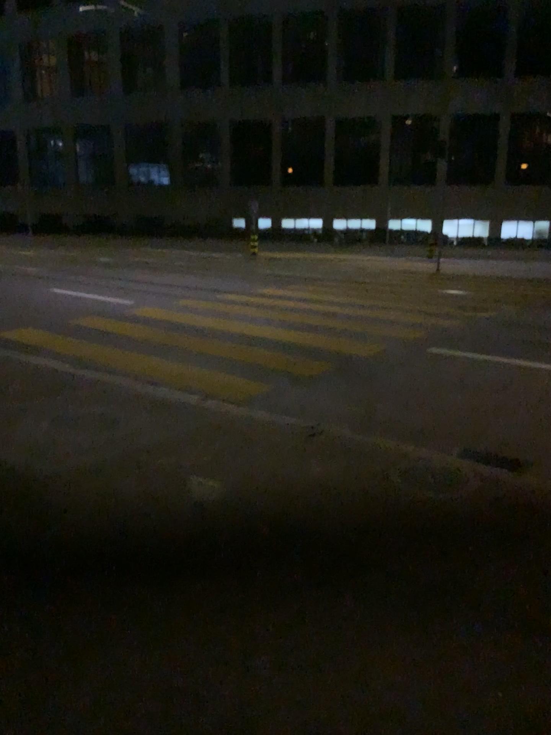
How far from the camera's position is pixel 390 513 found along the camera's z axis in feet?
10.4

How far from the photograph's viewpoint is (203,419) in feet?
15.3

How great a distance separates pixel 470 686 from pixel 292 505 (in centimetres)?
144

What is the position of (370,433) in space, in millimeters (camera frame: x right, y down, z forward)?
(685, 529, 4410)

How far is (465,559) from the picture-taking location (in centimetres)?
271

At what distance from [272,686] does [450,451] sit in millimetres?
2422

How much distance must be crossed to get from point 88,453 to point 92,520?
3.09ft

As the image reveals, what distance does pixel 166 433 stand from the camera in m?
4.37

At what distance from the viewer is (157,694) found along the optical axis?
1954 mm

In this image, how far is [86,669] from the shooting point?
6.77 ft

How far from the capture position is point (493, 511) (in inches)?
125

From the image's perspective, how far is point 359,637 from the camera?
87.1 inches

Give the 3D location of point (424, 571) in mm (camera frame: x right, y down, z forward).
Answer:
(640, 901, 2625)

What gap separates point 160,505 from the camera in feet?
10.8

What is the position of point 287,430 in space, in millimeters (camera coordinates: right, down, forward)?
(91, 512, 4434)
